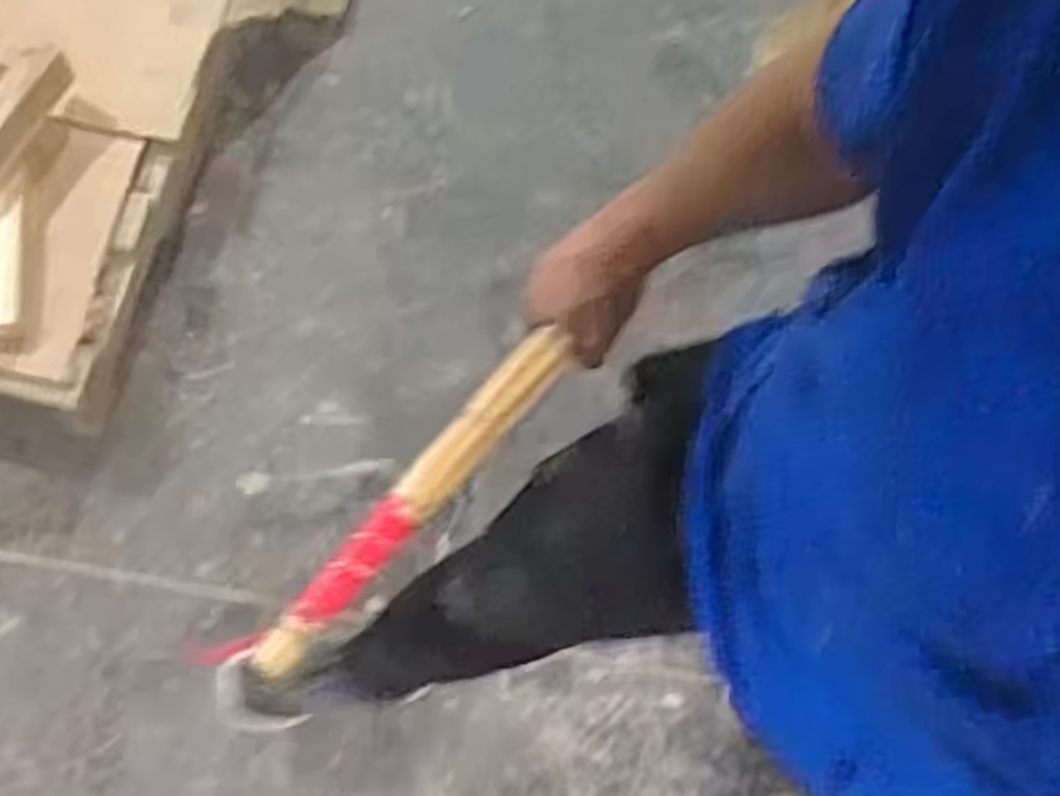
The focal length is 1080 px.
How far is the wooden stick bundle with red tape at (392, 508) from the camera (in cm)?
77.2
